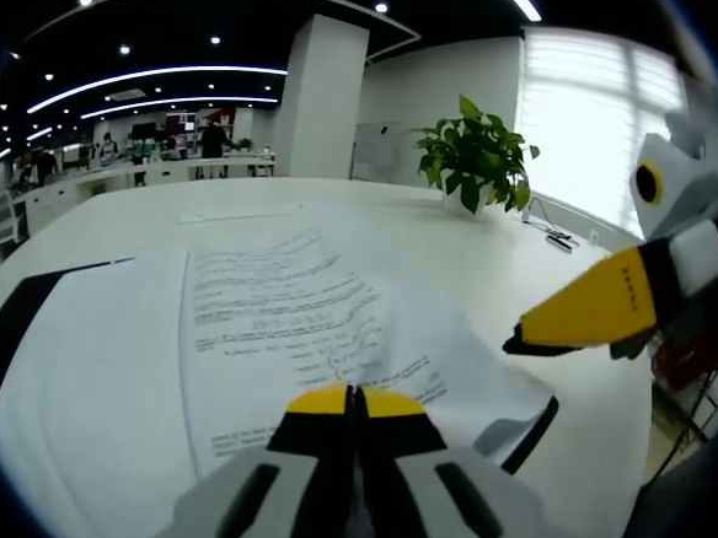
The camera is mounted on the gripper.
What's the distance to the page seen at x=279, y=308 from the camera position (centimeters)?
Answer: 17.3
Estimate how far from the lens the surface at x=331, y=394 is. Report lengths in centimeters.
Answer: 9.6
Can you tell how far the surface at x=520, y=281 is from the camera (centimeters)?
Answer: 31.2
